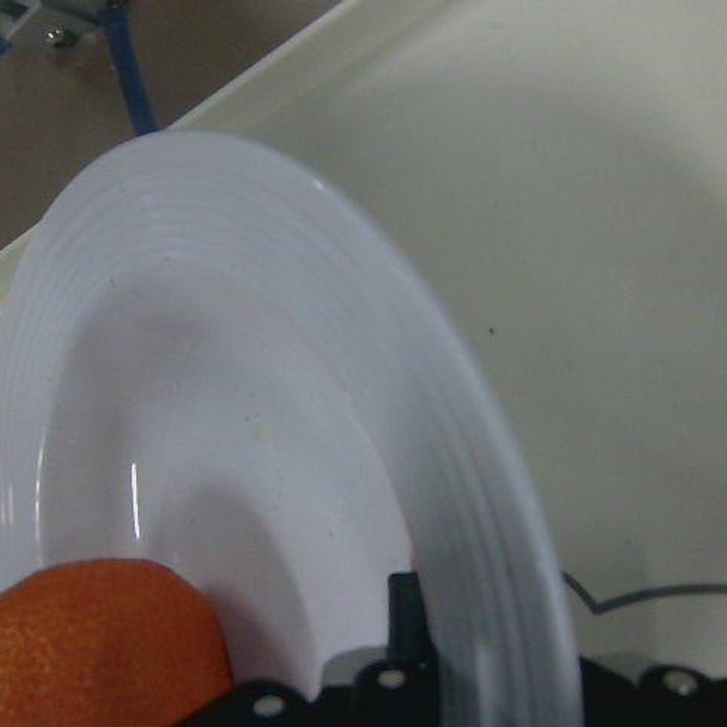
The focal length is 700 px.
Q1. Give me the in-plane correction for aiming the gripper at the orange @ [79, 645]. I need it in cm. Use signs: + is left and up.
A1. [+8.2, -0.6]

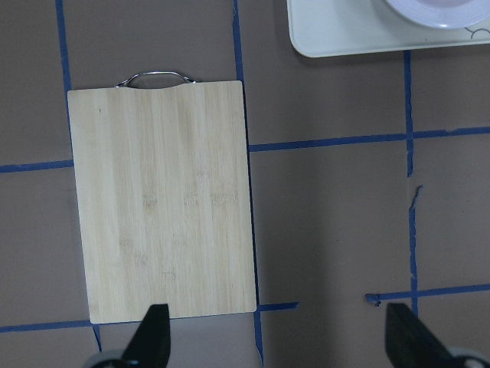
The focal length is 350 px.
Q2. Give me the in-plane correction for aiming the gripper at the tray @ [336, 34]. I need it in cm. Use signs: + is left and up.
A2. [-11.3, +23.2]

